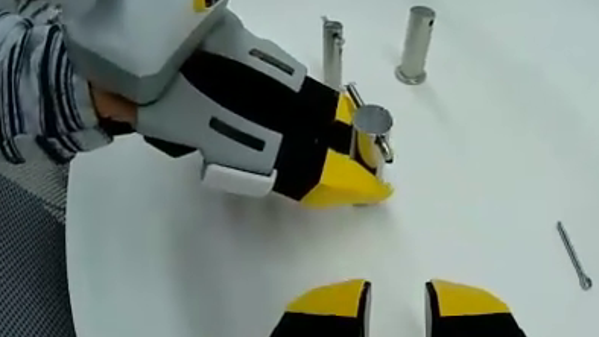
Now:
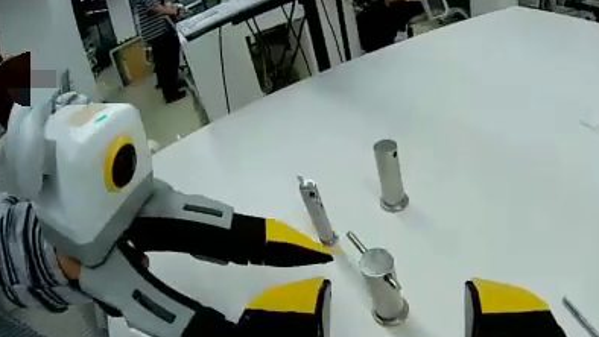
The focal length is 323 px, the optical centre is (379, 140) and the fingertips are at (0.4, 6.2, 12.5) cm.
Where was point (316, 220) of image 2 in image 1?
[328, 61]
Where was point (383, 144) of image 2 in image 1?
[422, 10]
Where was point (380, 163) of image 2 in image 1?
[412, 28]
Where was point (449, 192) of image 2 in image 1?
[466, 83]
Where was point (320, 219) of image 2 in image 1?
[332, 61]
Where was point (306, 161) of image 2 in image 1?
[331, 11]
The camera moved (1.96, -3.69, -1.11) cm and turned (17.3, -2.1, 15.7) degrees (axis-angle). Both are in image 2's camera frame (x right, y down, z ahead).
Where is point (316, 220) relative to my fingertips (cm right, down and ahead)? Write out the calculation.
Same point in image 1: (328, 61)
Lens distortion: too large to triangulate
Depth ≈ 24.8 cm
Right of the camera ≈ -5.0 cm
Down from the camera ≈ 6.4 cm
Offset = (right, down, depth) - fingertips = (-5.0, 6.4, 24.8) - (0.4, 6.2, 12.5) = (-5.4, 0.2, 12.3) cm
Would closing now pinch that exact spot? no
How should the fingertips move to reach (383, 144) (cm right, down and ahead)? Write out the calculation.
Same point in image 1: (422, 10)
Lens distortion: too large to triangulate
Depth ≈ 26.3 cm
Right of the camera = (x - centre x) * depth / focal length = (383 - 379) * 26.3 / 323 = 0.3 cm
Down from the camera = (y - centre y) * depth / focal length = (144 - 140) * 26.3 / 323 = 0.3 cm
Offset = (right, down, depth) - fingertips = (0.3, 0.3, 26.3) - (0.4, 6.2, 12.5) = (-0.1, -5.9, 13.8) cm
Would closing now pinch that exact spot? no
